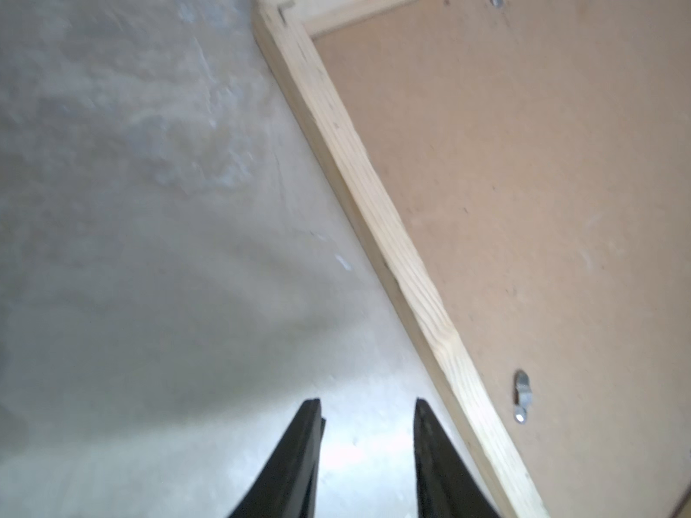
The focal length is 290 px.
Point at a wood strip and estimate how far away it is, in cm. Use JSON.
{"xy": [282, 36], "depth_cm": 11.7}
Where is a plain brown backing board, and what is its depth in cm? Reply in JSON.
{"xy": [578, 137], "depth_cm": 17.1}
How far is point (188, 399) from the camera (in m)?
0.111
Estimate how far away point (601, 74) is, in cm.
17.8
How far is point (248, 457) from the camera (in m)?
0.116
